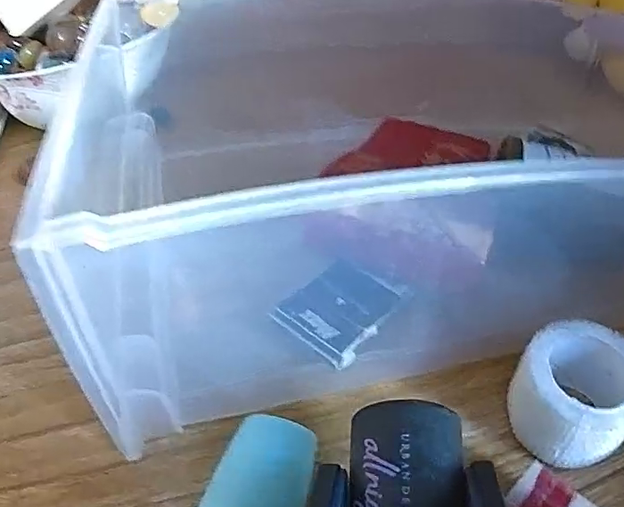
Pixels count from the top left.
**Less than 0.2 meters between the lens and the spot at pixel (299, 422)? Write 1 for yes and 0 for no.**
1

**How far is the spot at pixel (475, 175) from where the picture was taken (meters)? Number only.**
0.108

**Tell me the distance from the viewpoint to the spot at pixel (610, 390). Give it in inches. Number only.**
5.4

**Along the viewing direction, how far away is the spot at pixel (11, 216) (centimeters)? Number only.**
22.3

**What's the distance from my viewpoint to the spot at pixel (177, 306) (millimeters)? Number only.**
111

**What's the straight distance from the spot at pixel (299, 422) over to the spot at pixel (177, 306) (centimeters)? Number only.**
5.7

